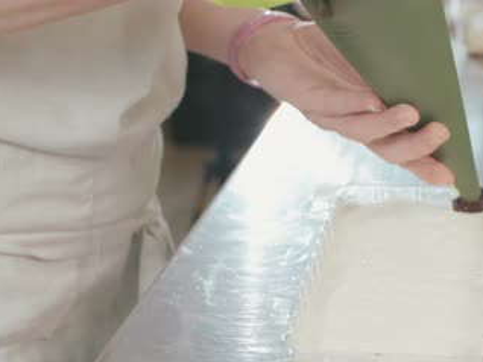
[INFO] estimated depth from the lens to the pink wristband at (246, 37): 1.098m
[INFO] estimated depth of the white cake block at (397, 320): 0.906m
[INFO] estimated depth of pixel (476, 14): 1.434m
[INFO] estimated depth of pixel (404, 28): 0.860m
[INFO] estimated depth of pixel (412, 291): 0.932m
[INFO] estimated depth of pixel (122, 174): 1.064m
